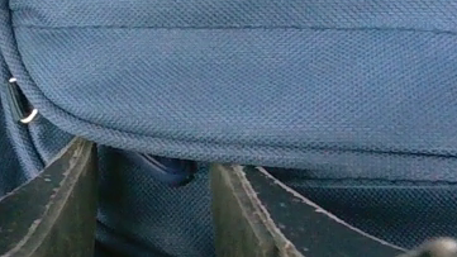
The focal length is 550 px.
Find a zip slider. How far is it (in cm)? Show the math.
Position in the image: (25, 112)
Edges: (7, 85), (32, 121)
Size in the image = √((32 - 7)² + (121 - 85)²) = 44 px
Physical size ≈ 1.2 cm
Distance = focal length × physical size / size in the image = 550 × 1.2 / 44 = 15.0 cm
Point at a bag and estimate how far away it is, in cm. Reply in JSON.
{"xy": [388, 22], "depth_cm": 11.6}
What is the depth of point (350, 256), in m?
0.070
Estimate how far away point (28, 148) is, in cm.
15.2
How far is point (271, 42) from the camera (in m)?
0.123
